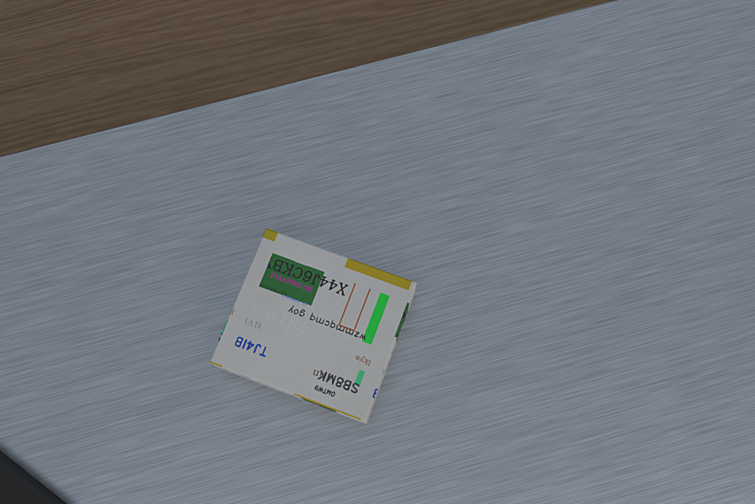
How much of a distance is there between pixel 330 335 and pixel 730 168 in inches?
9.78

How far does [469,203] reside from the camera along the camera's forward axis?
46.0 centimetres

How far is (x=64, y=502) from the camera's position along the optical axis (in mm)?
419

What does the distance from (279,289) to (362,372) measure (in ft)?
0.199

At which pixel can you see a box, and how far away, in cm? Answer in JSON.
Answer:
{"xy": [314, 325], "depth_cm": 41.5}

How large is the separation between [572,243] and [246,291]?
0.598 feet

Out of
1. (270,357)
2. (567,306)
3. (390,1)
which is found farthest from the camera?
(390,1)

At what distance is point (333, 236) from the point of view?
456 mm

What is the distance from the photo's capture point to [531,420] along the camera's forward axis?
0.430 m

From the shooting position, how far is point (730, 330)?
17.39 inches

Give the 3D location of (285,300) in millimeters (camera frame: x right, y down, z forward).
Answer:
(-48, 25, 418)

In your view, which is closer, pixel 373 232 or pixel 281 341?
pixel 281 341

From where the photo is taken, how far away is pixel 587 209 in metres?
0.459

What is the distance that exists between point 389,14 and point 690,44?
0.794 meters

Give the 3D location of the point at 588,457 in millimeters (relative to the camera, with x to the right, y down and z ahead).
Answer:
(111, 108, 426)

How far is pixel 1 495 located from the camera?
414 mm

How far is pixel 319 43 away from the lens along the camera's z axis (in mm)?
1212

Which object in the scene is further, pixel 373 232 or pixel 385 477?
pixel 373 232
